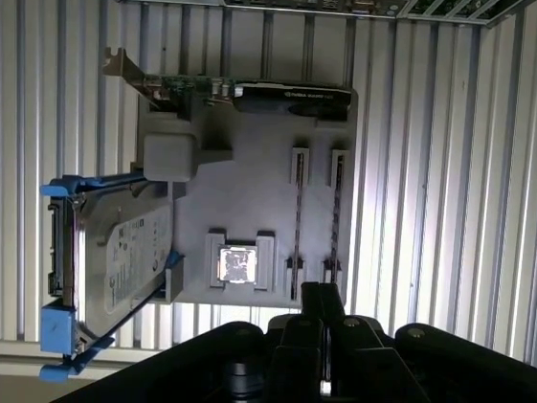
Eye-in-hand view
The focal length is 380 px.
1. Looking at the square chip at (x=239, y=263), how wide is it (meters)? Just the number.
0.035
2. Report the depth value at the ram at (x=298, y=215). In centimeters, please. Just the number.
35.8
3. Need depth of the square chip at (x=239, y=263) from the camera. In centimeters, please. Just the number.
35.5
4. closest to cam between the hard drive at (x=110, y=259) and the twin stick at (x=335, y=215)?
hard drive
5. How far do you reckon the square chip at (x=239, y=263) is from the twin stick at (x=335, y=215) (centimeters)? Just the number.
10.1
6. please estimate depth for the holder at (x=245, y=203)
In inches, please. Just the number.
14.2
